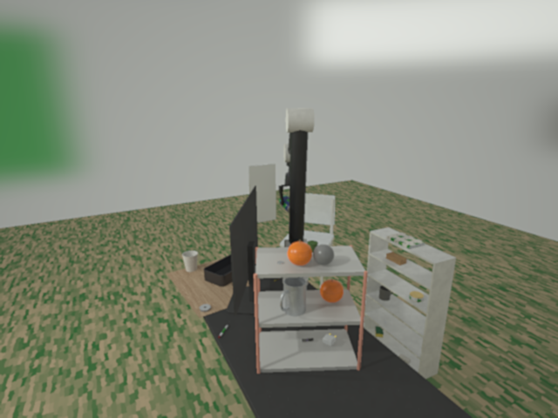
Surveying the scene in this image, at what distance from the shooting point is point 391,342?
8.357 feet

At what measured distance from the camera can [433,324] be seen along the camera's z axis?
210.4cm

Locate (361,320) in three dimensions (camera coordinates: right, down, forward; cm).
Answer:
(26.3, 35.8, 110.3)

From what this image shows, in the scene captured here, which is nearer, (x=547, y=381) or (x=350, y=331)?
(x=350, y=331)

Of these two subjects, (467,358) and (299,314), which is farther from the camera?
(467,358)

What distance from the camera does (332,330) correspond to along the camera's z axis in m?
1.341

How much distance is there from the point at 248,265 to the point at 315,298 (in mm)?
367

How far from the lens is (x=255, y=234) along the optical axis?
1.711m

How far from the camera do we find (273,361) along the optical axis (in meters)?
1.183

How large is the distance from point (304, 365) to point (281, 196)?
93.1 centimetres

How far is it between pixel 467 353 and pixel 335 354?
5.783 feet

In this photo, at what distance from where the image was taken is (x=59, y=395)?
6.975 feet

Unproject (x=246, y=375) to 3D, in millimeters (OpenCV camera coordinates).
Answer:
(-108, 552, 1141)

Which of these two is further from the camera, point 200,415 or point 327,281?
point 200,415

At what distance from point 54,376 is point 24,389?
16.1cm

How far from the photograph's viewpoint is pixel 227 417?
1.970 metres

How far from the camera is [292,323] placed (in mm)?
1101
